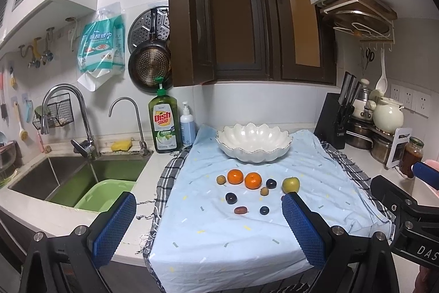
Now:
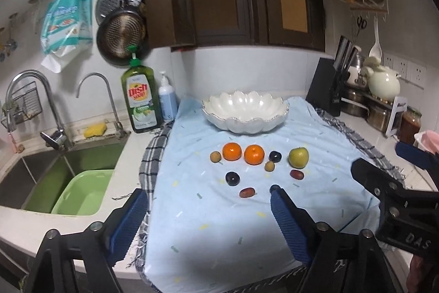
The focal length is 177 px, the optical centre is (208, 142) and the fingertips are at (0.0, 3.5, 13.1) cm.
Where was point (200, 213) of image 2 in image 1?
[200, 221]
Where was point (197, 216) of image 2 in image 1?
[197, 223]
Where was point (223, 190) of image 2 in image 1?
[221, 206]
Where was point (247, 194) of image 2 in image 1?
[240, 211]
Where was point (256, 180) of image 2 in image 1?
[250, 201]
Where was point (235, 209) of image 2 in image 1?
[228, 221]
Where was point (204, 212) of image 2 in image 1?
[203, 221]
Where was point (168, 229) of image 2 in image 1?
[173, 230]
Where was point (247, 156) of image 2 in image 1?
[246, 181]
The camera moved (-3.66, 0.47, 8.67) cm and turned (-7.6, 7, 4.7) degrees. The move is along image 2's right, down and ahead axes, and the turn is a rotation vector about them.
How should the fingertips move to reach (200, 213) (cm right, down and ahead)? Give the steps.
Match in image 1: (200, 221)
Lens distortion: too large to triangulate
Depth by eye ≈ 28.3 cm
Right of the camera ≈ -1.5 cm
Down from the camera ≈ 12.0 cm
From the fingertips = (right, down, depth) - fingertips = (-1.5, 12.0, 28.3) - (0.0, 3.5, 13.1) = (-1.5, 8.5, 15.2) cm
Is that point where the fingertips would close? no
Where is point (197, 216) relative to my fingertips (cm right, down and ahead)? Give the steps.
Match in image 1: (197, 223)
Lens distortion: too large to triangulate
Depth by eye ≈ 27.8 cm
Right of the camera ≈ -1.9 cm
Down from the camera ≈ 12.4 cm
From the fingertips = (right, down, depth) - fingertips = (-1.9, 12.4, 27.8) - (0.0, 3.5, 13.1) = (-1.9, 8.9, 14.7) cm
Is that point where the fingertips would close? no
